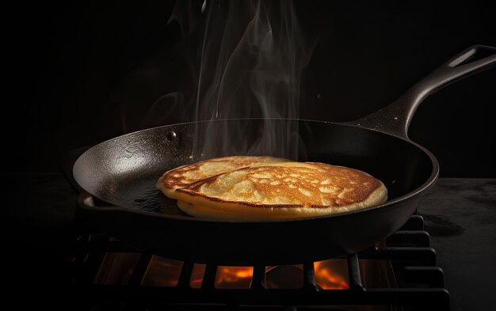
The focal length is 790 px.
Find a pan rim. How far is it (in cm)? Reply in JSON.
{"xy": [144, 213], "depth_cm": 46.2}
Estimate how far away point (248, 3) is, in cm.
74.6
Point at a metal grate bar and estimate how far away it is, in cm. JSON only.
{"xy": [402, 254], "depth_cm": 53.3}
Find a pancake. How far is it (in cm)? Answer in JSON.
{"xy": [281, 192], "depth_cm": 57.3}
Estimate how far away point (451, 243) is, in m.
0.617
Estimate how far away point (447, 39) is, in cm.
75.2
